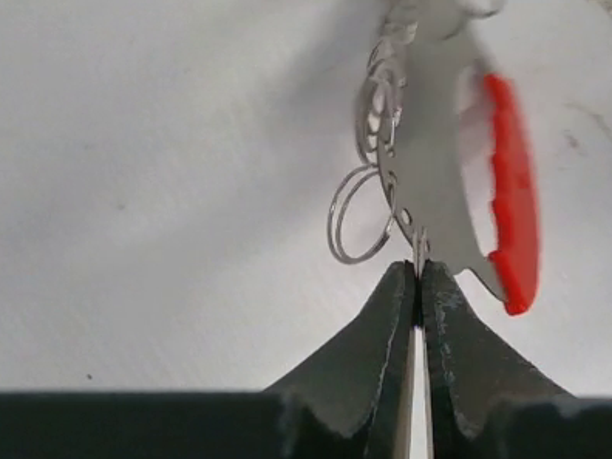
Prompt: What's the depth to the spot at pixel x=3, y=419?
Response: 0.037 meters

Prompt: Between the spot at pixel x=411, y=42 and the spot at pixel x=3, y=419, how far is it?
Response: 0.231 meters

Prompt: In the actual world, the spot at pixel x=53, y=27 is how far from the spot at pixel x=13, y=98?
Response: 0.028 meters

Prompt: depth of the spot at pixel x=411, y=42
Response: 0.246 meters

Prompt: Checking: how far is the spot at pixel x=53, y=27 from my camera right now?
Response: 0.247 meters

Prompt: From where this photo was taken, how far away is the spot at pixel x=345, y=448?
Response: 0.043 meters

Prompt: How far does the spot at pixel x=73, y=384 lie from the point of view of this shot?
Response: 0.265 meters

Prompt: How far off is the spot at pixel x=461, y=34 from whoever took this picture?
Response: 0.259 meters

